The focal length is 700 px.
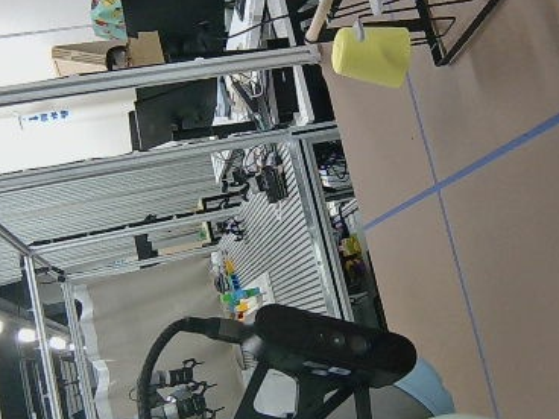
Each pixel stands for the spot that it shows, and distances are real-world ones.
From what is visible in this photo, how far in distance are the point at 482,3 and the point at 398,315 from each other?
684 millimetres

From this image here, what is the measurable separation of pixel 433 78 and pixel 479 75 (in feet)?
0.42

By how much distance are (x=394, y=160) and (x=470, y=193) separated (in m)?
0.27

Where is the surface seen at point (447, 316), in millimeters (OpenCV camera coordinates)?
(268, 171, 1104)

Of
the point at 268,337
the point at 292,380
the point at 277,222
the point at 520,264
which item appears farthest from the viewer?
the point at 277,222

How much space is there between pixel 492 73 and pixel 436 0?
156 millimetres

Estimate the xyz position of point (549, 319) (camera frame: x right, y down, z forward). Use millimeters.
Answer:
(321, 131, 814)

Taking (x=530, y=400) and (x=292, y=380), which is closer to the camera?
(x=292, y=380)

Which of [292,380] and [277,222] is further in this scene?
[277,222]

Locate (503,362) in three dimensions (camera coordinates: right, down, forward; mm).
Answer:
(309, 211, 949)

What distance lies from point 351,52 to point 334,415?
0.57 m

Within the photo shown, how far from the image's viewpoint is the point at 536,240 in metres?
0.81

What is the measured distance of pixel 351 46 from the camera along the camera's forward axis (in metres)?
0.83

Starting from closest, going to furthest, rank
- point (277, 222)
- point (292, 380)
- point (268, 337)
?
point (268, 337), point (292, 380), point (277, 222)

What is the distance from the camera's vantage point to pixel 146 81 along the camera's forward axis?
1388mm

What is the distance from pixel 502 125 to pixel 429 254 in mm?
347

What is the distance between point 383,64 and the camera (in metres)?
0.85

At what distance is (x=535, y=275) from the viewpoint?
82.4 centimetres

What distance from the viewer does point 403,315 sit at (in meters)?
1.31

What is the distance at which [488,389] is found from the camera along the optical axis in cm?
101.4

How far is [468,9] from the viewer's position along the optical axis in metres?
0.84

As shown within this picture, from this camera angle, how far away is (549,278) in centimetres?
79.6
